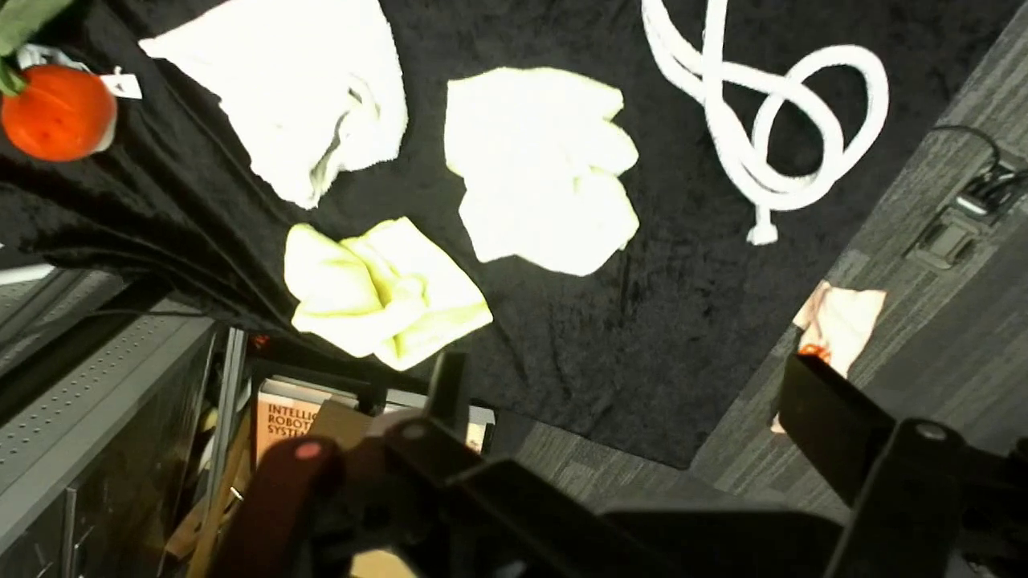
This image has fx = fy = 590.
the pale yellow cloth at (539, 167) breadth = 152 millimetres
which farther the white cloth at (304, 89) or the green towel = the green towel
viewer distance to the beetroot plushy = 472 millimetres
